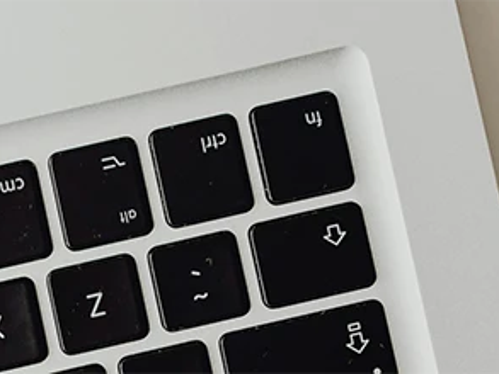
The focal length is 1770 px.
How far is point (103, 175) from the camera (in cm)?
29.6
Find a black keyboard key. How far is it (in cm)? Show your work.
Location: (312, 255)
Opposite edges: (256, 267), (365, 242)
Apparent size = sqrt((365 - 256)^2 + (267 - 242)^2) = 112 px
Real size ≈ 1.9 cm
Depth = focal length * real size / apparent size = 1770 * 1.9 / 112 = 30.0 cm
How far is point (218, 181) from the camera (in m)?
0.294
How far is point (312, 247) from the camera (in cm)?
29.5
